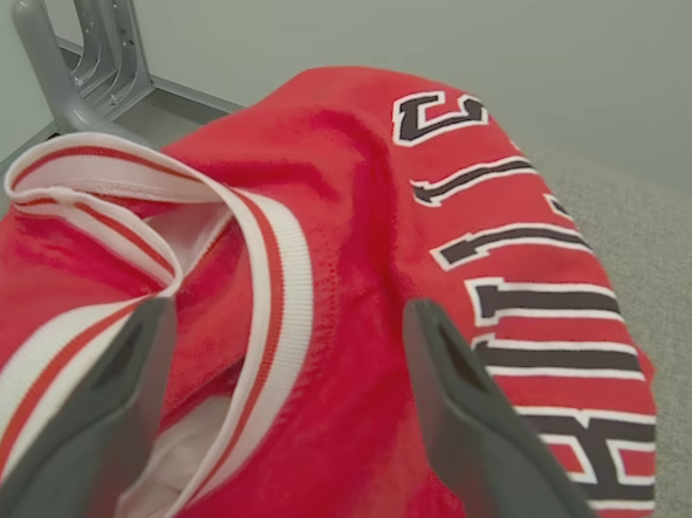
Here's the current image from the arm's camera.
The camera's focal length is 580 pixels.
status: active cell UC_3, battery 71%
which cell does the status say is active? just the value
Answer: UC_3
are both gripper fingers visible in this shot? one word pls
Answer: Yes
Out of the point at [403, 510] and the point at [509, 216], which one is the farther away?
Answer: Looking at the point at [403, 510] and the point at [509, 216], the one further back is the point at [509, 216].
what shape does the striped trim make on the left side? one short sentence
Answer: It curves into a folded, uneven loop.
What is the depth value of the point at [220, 43]? No need to be exact.
Answer: From the viewpoint of this photo, the point at [220, 43] is 0.76 meters away.
Check whether the distance from the camera to the point at [630, 506] is below 0.08 meters.
Answer: No.
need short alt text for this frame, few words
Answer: Red garment with black block lettering
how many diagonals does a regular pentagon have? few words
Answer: Five diagonals
Quick sanity check: the garment near [343, 435] more than 0.2 meters out from the camera?
Answer: No.
